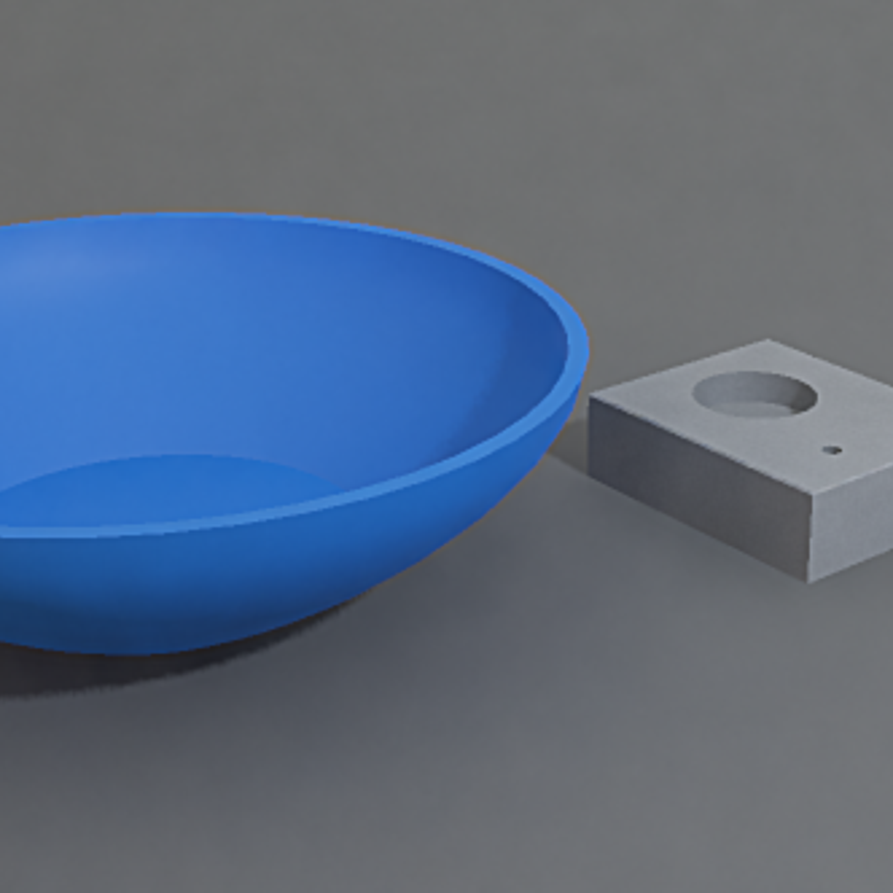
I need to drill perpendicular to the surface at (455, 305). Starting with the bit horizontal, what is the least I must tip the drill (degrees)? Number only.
29
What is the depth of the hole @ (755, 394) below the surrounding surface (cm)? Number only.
0.7
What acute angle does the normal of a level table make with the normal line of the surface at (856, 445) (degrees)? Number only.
0
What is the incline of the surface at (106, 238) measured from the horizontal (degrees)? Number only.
75
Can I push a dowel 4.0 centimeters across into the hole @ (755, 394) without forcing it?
no
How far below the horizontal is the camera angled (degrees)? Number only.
23
